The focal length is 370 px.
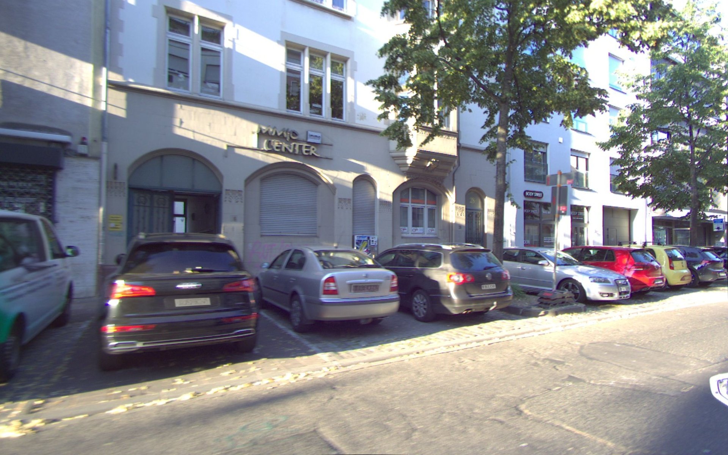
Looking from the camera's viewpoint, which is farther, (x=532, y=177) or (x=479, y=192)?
(x=532, y=177)

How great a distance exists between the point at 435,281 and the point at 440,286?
0.67 feet

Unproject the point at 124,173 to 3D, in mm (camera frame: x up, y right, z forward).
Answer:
(1435, -6413, 9896)

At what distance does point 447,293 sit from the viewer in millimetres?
6758

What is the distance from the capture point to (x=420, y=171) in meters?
14.7

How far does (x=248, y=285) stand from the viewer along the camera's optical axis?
497 cm

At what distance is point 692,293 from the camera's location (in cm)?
1105

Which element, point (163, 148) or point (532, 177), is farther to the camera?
point (532, 177)

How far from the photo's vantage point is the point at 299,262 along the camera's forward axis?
282 inches

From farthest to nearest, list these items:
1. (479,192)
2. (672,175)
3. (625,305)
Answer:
(672,175), (479,192), (625,305)

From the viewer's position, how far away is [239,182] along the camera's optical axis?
448 inches

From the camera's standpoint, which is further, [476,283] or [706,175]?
[706,175]

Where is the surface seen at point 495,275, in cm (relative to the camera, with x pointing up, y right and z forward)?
(-84, 246, 717)

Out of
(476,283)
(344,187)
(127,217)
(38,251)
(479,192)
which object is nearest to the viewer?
(38,251)

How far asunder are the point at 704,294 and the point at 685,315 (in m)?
4.66

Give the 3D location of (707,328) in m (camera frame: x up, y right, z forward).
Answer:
(-1.69, 6.11, 6.69)

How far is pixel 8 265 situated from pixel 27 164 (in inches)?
245

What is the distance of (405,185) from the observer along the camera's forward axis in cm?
1526

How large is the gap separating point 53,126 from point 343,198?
7.99 meters

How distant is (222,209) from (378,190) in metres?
5.54

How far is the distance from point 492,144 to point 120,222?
10.1m

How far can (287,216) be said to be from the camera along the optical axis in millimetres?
12471

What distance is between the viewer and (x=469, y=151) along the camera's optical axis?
16.2m
